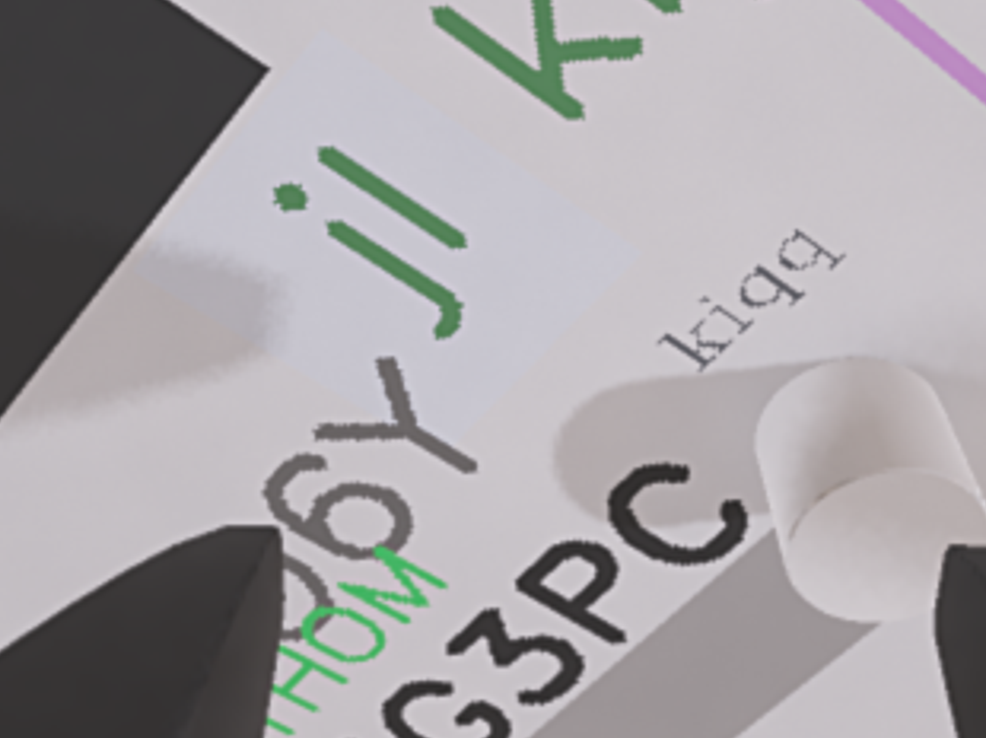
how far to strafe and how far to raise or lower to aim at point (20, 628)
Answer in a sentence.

Centering the claw on point (20, 628) means moving it 9.2 cm left and 6.3 cm down.

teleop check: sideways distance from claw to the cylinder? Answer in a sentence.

For the fingers to line up with the cylinder, the hand should shift 3.6 cm right.

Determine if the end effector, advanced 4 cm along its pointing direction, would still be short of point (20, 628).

yes

